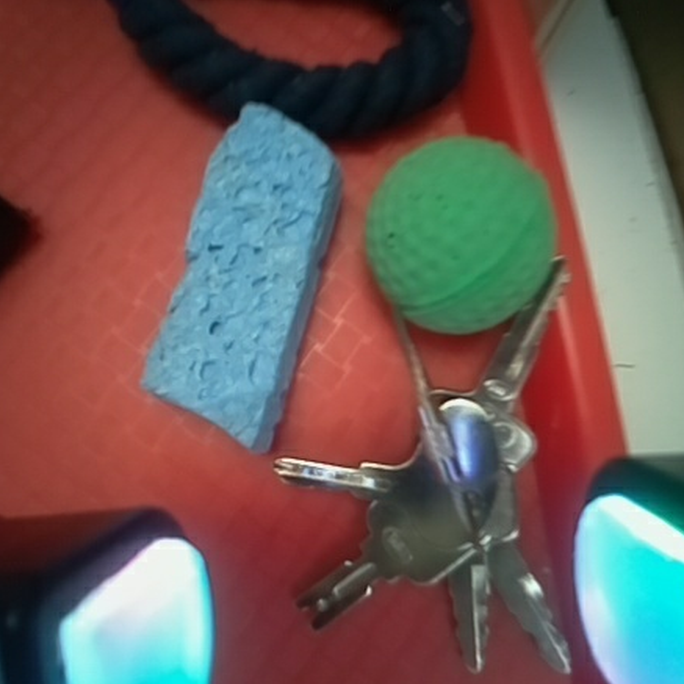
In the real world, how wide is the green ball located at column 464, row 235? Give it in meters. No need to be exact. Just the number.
0.04

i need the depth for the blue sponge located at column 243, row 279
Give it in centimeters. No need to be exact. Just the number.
10

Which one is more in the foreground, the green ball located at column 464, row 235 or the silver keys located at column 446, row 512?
green ball

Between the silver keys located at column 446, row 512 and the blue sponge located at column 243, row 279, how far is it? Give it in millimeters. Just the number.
68

